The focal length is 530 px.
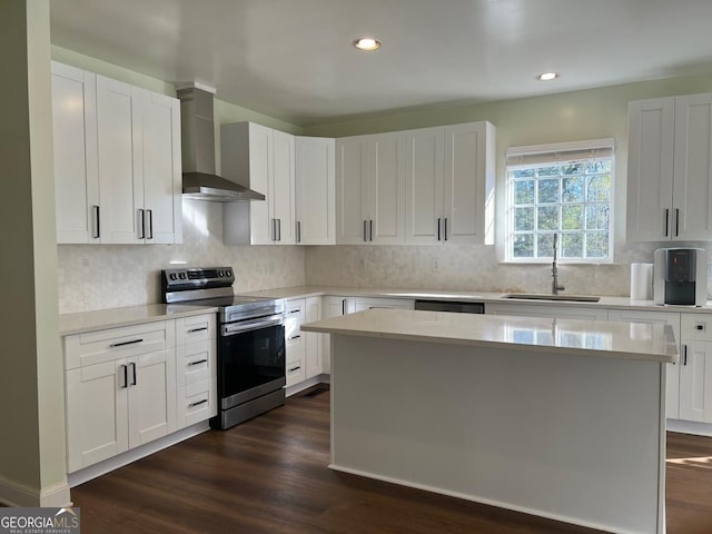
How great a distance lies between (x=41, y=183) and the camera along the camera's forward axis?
8.56 ft

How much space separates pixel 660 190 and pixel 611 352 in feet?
7.63

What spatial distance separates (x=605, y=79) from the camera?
414 centimetres

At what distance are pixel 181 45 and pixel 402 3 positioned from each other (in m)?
1.48

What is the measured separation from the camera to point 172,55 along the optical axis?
11.7ft

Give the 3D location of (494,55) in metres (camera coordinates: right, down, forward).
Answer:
(0.93, -1.43, 3.56)

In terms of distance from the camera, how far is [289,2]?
279 cm

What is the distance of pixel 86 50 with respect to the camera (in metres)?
3.46

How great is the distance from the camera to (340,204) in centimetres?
524

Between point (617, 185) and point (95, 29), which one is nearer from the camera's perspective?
point (95, 29)

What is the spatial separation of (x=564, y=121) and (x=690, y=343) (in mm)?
2047

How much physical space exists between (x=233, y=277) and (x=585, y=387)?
3153mm

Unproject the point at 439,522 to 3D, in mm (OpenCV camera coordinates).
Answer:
(402, 1221, 2521)

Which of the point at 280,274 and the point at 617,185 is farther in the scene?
the point at 280,274

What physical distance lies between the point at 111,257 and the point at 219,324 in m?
0.89

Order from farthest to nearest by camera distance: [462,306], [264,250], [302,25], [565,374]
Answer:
[264,250] → [462,306] → [302,25] → [565,374]

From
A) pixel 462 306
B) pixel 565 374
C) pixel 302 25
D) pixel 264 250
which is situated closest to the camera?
pixel 565 374

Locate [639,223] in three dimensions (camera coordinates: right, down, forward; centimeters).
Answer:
(213, -33, 397)

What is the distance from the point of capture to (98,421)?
2982 millimetres

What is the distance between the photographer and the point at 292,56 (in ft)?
11.8

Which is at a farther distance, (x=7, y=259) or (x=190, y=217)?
(x=190, y=217)

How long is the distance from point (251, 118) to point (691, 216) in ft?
12.4

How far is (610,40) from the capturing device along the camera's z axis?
10.8 feet
